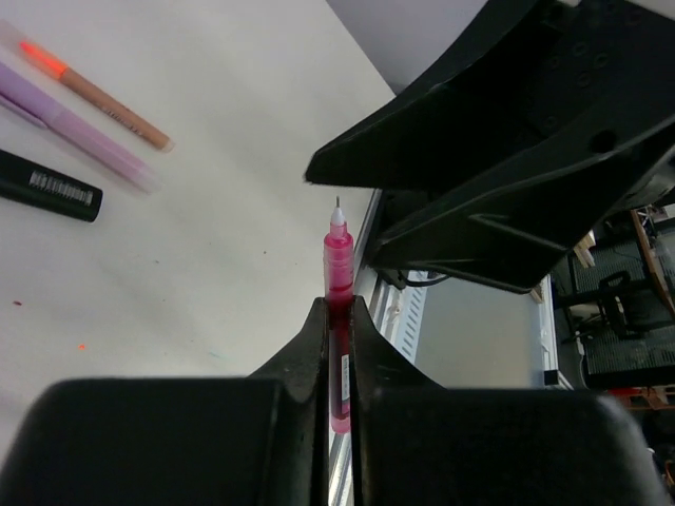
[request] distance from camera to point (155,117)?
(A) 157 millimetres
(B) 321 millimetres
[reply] B
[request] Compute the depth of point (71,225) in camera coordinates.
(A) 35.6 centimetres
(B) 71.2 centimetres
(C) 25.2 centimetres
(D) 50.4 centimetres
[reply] C
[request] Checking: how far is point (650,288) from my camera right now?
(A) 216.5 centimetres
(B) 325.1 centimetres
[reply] B
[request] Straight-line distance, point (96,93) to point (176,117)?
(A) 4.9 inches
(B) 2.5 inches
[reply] B
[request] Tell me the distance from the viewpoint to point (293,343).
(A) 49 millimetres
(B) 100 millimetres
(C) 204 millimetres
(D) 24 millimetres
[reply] B
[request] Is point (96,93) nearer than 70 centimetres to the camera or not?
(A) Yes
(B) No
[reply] A
